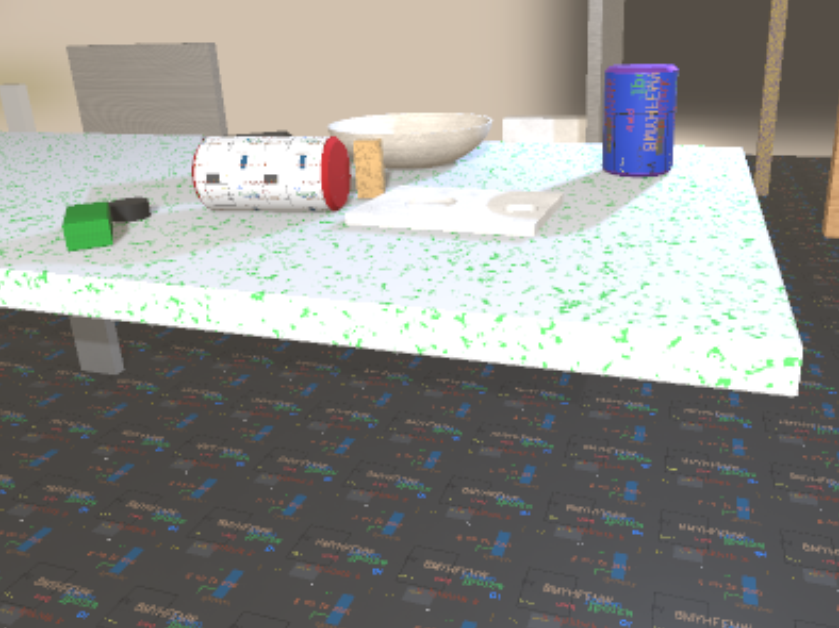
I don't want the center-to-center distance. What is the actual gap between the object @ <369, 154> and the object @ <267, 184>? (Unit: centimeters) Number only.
1.1
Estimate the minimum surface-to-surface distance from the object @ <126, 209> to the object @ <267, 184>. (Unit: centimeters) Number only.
4.7
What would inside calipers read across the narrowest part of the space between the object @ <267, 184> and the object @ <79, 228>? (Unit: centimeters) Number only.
6.8
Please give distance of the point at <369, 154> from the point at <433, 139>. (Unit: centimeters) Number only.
10.8
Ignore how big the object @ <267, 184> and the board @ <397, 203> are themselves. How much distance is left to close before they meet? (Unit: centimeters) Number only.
2.1
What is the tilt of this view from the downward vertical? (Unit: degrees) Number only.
67
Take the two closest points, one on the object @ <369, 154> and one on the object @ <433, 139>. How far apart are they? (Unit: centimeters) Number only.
7.3
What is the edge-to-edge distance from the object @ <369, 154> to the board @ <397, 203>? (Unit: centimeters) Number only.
0.9
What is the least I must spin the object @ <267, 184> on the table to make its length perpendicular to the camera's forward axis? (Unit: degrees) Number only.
13
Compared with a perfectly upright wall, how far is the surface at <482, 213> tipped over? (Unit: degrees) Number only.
88
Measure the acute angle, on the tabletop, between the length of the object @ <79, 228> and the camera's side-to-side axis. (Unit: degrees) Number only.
68
